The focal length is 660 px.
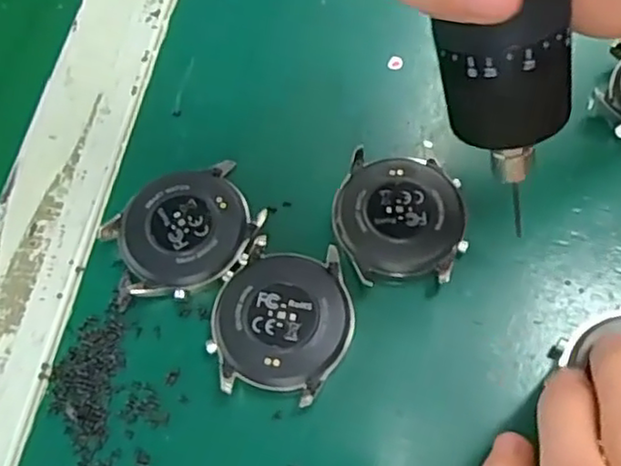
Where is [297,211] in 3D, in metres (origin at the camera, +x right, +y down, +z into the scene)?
(-0.005, -0.008, 0.239)

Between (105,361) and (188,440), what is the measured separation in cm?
3.9

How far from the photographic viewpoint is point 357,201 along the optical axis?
22.9 centimetres

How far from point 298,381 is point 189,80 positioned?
13.5 cm

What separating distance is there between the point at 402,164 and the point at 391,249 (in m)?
0.036

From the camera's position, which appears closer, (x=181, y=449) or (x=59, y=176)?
(x=181, y=449)

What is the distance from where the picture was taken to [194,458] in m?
0.203

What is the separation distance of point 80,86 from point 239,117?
0.224 feet

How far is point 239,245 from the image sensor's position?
0.740 feet

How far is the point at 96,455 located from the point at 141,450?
14 millimetres

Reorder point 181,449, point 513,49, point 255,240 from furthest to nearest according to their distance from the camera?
point 255,240, point 181,449, point 513,49

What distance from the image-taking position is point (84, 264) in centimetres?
23.5

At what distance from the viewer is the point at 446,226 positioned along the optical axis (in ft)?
0.734

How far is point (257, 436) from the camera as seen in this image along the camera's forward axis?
206 millimetres

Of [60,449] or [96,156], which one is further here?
[96,156]

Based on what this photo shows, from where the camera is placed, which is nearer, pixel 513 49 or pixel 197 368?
pixel 513 49

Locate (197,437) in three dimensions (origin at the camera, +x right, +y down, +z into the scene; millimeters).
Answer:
(-36, 64, 206)

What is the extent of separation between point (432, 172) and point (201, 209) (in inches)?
3.28

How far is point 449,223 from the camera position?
0.225 metres

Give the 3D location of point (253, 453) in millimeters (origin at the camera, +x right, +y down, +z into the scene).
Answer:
(-18, 69, 204)

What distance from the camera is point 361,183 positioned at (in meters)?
0.233

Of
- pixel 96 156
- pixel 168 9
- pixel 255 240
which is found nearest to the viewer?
pixel 255 240

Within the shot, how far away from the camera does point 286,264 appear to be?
0.723ft
